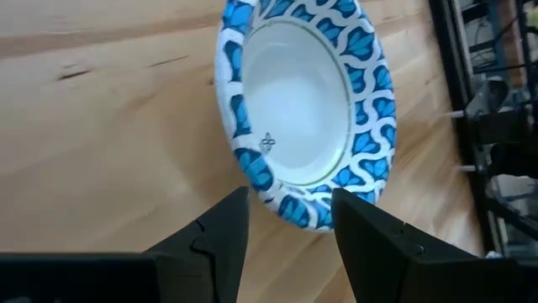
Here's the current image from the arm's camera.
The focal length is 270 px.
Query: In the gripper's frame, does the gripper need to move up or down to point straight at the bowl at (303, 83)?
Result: Up
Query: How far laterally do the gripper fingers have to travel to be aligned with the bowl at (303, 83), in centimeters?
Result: Right by 1.7 centimeters
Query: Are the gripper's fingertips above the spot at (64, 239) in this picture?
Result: Yes
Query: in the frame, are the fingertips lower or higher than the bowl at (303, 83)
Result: Lower
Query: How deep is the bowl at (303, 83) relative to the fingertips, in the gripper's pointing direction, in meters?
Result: 0.139 meters
